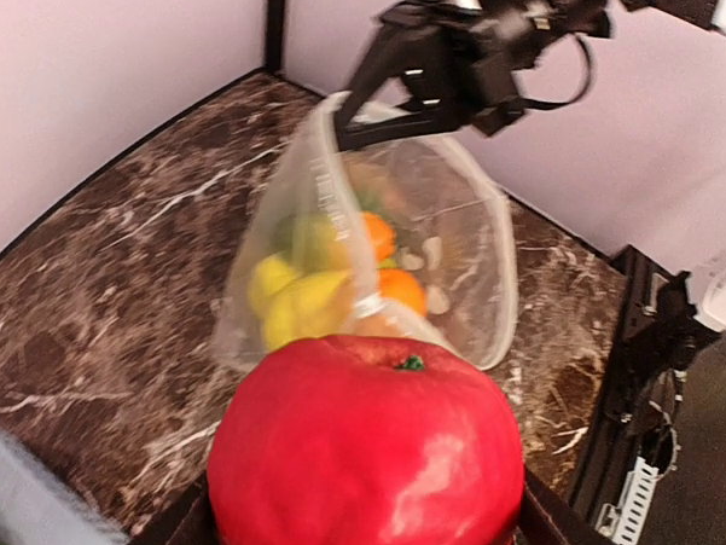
Question: How far does the surface at <571, 189> lie from the point of view of this shot, in millimeters? Just the number.
Answer: 591

Question: Can you estimate how far the surface at <267, 534> is from the surface at <418, 42>, in millimeters? Just the number.
Answer: 210

Question: how far away is the surface at <186, 67> from the surface at <459, 374>
(Unit: millimeters) Just the number.
Answer: 654

